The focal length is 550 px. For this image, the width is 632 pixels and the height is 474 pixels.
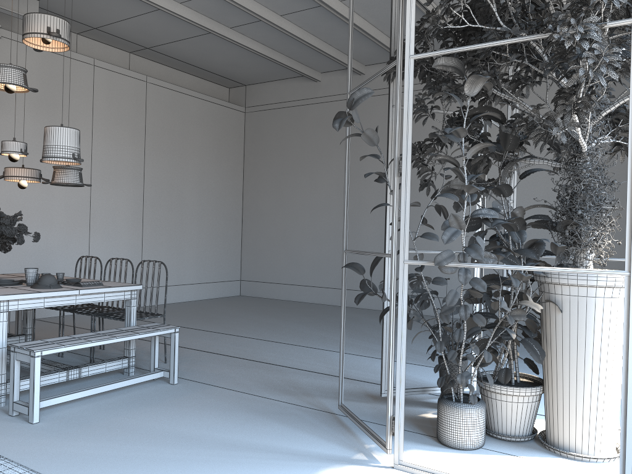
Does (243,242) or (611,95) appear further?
(243,242)

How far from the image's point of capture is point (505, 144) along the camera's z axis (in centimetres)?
355

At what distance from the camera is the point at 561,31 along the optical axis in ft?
8.05

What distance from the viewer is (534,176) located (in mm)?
8176

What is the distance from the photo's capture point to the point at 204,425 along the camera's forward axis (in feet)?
11.8

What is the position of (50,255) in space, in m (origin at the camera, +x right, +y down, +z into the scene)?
(-3.78, 0.27, 7.81)

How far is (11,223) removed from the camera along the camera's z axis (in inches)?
187

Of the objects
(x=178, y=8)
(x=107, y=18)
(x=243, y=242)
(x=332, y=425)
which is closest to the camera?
(x=332, y=425)

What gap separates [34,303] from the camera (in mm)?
4035

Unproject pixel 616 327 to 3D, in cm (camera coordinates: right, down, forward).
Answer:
(173, 52, 315)

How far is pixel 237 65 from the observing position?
32.7 ft

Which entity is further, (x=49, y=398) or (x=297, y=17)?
(x=297, y=17)

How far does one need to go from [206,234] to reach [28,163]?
11.7 feet

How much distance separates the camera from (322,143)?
10234 mm

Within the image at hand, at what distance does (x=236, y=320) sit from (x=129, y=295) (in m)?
3.34

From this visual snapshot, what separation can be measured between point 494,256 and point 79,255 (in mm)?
6987

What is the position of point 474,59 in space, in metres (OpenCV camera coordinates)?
(0.95, -1.06, 3.28)

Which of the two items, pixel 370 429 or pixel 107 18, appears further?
pixel 107 18

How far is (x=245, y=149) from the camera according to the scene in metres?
11.2

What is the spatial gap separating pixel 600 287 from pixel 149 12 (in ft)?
22.7

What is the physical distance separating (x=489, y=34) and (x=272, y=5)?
4881 mm

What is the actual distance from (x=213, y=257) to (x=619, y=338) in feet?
27.3

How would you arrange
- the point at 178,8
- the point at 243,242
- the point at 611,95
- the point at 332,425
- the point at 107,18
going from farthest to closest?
the point at 243,242 → the point at 107,18 → the point at 178,8 → the point at 611,95 → the point at 332,425
